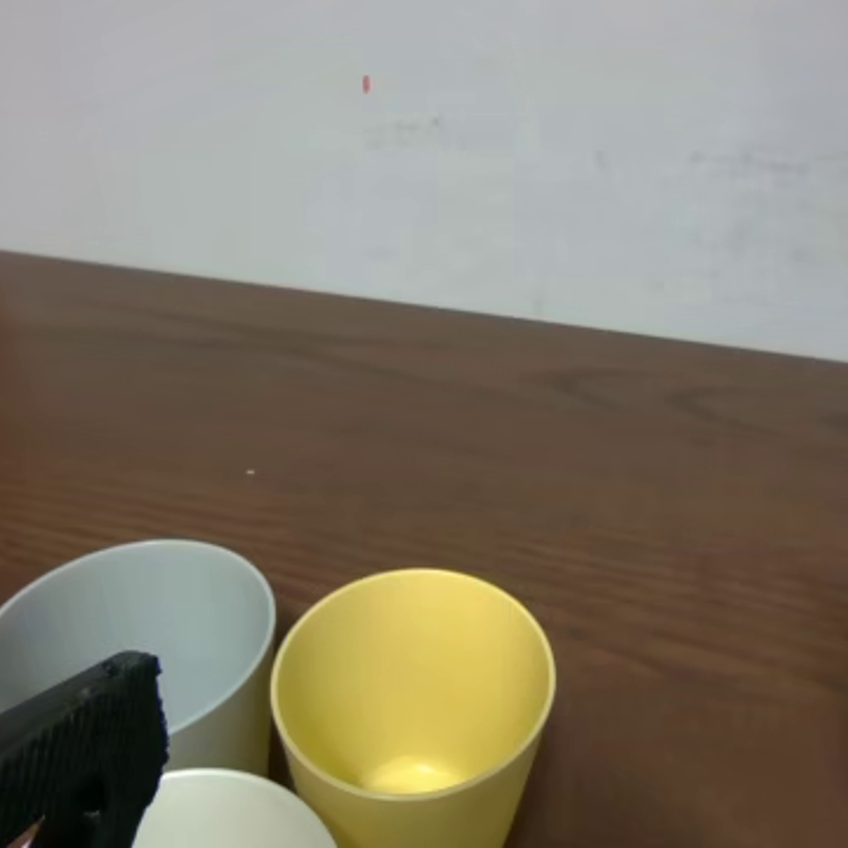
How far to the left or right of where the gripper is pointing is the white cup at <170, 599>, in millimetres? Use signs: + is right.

-113

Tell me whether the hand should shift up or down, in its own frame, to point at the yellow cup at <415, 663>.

down

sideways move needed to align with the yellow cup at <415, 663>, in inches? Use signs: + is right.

-1.3

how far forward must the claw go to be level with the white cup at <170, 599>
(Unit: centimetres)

12.8

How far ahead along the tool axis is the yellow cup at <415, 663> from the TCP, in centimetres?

12.5

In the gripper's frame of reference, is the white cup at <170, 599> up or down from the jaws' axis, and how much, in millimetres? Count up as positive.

-86

